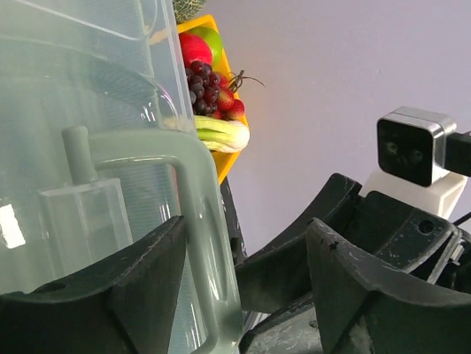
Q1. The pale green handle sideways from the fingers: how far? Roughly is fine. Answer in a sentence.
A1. The sideways correction needed to align the end effector with the pale green handle is 2 inches left.

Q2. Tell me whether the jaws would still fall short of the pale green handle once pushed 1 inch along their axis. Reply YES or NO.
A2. NO.

